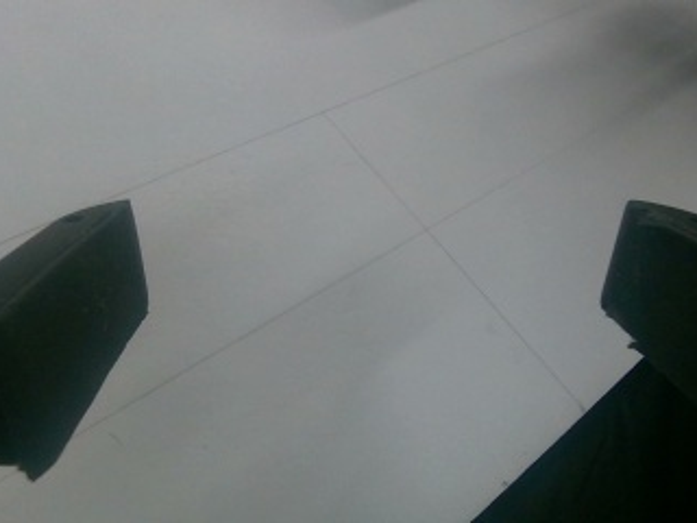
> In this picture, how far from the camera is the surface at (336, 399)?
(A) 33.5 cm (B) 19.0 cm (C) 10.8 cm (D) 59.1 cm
B
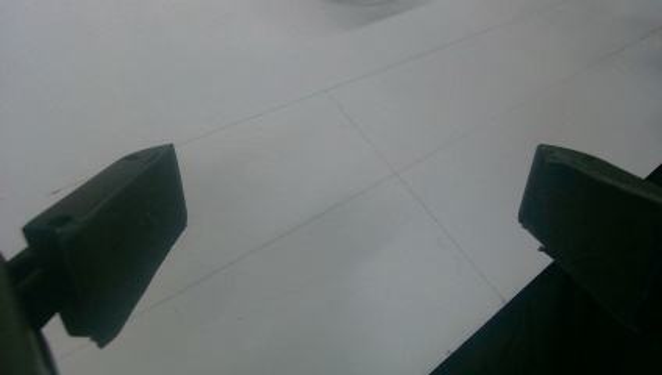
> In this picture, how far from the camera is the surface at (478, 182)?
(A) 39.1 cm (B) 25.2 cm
B
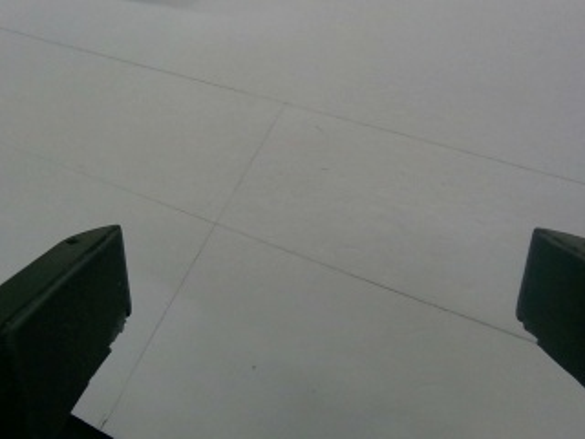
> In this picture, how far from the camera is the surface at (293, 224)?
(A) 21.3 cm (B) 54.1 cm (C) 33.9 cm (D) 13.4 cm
A
